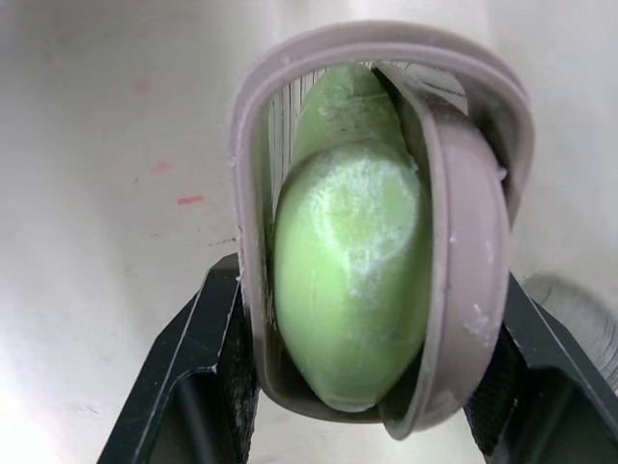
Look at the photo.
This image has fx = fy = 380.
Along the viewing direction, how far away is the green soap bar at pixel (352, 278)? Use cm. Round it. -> Roughly 5 cm.
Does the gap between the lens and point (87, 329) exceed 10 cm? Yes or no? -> Yes.
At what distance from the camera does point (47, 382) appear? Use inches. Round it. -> Roughly 7 in.
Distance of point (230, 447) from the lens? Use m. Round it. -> Roughly 0.06 m.
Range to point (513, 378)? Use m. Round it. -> Roughly 0.06 m.
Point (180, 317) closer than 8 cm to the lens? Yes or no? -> Yes.
